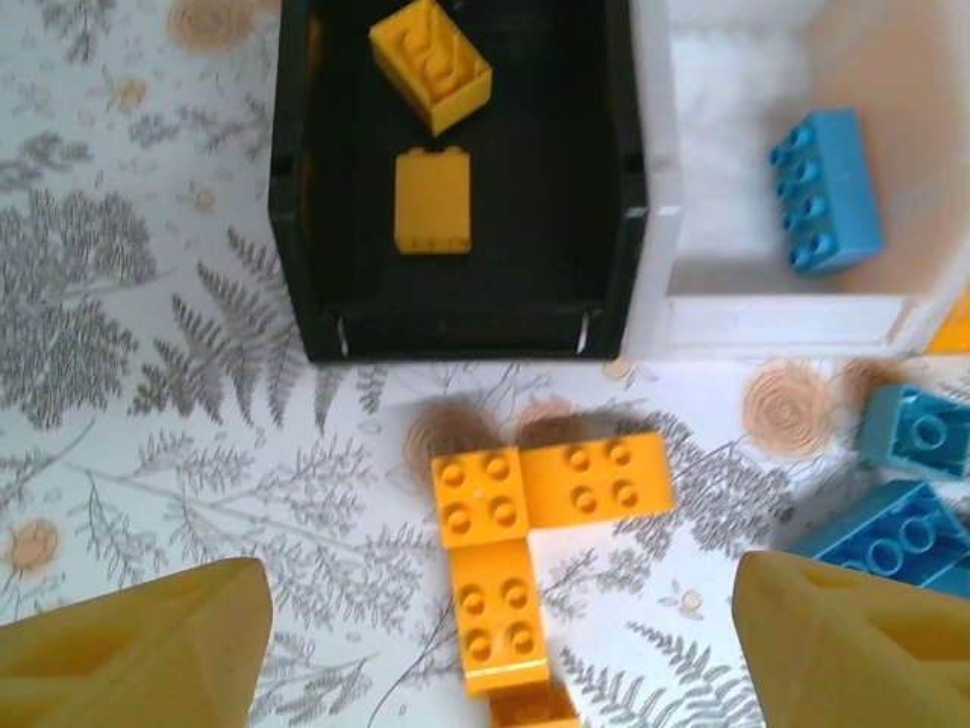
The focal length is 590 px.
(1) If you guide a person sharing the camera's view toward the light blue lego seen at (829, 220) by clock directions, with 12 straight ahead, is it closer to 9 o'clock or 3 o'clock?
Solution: 3 o'clock
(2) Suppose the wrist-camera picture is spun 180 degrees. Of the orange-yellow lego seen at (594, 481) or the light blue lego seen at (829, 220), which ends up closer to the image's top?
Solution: the orange-yellow lego
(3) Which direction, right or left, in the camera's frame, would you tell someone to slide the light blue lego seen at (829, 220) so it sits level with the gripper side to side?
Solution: left
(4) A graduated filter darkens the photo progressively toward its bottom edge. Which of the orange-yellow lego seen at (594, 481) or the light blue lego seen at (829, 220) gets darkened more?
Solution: the orange-yellow lego
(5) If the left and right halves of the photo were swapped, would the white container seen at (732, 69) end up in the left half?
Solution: yes
